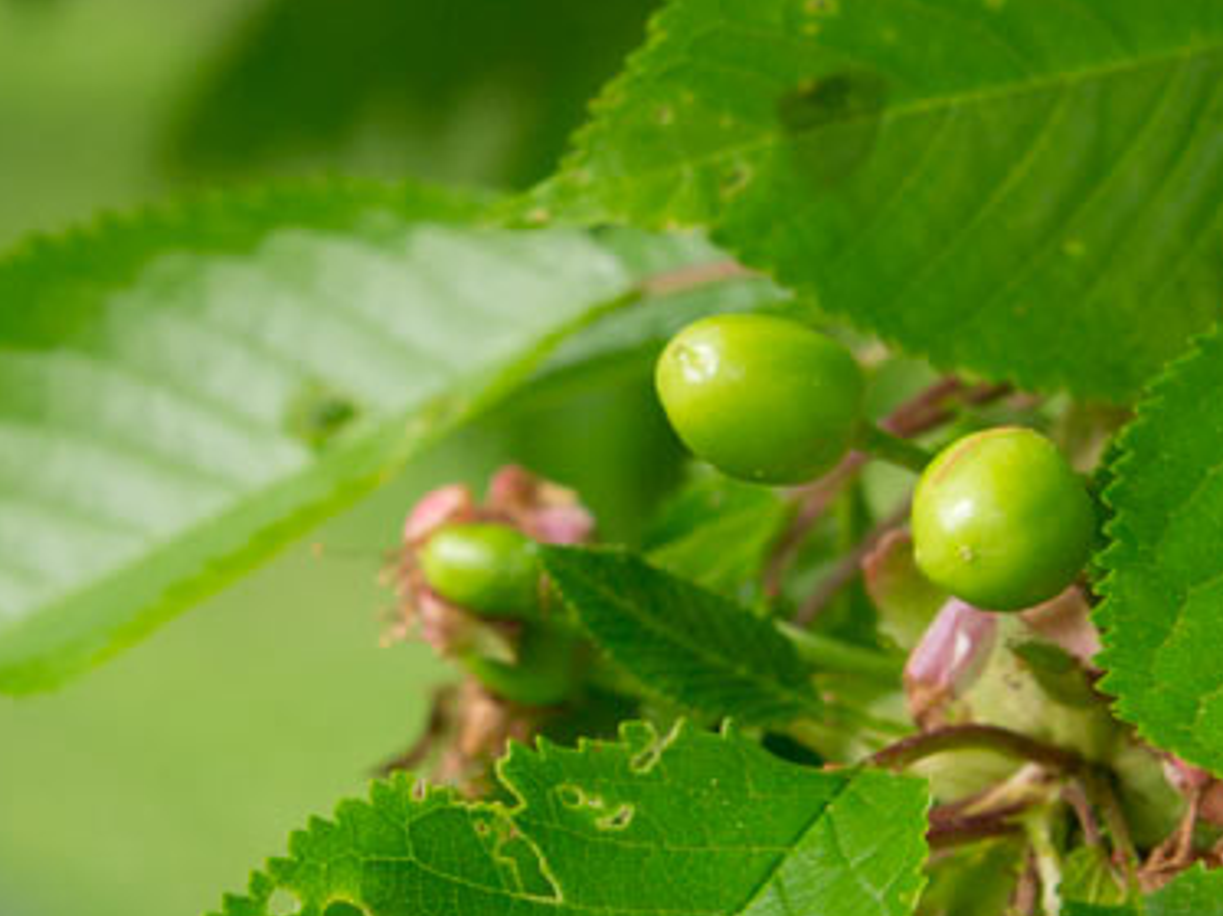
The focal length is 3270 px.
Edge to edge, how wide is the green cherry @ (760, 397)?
1.0 cm
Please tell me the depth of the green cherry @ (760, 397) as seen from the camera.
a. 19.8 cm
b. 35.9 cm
a
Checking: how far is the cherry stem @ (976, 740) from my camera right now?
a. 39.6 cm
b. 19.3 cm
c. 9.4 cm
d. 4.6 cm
b
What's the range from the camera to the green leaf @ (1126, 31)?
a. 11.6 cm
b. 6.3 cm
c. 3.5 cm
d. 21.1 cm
d
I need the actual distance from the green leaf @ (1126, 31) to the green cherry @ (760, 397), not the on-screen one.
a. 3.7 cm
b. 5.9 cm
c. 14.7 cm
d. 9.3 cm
a
